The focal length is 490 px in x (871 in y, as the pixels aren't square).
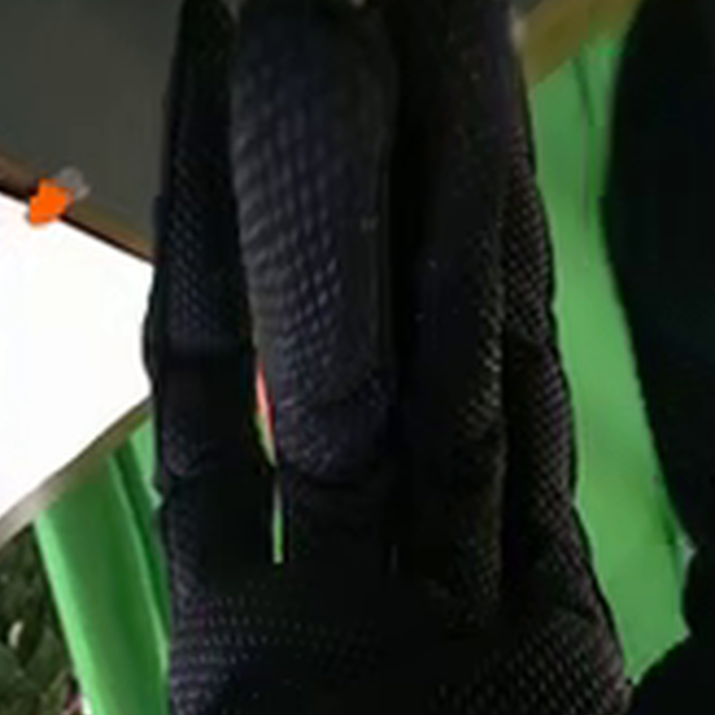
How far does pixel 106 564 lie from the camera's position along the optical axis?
4.295 feet

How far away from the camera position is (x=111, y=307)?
221 millimetres

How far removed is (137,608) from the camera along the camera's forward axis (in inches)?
51.86

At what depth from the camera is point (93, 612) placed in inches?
50.91

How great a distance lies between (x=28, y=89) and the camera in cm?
11.7

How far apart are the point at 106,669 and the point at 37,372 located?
4.091 ft

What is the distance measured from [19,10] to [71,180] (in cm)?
4.9

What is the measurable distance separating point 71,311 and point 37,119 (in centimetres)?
9.0

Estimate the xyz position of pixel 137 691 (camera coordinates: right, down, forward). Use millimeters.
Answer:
(-558, 477, 1294)

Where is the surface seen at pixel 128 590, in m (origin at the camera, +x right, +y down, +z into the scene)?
(-0.591, 0.340, 1.316)

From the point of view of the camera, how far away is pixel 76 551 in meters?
1.303

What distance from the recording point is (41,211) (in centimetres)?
15.1

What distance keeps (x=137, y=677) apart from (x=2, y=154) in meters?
1.352

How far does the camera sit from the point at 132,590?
51.94 inches

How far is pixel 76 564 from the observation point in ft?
4.270

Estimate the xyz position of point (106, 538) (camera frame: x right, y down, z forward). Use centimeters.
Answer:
(-64.7, 26.3, 131.6)
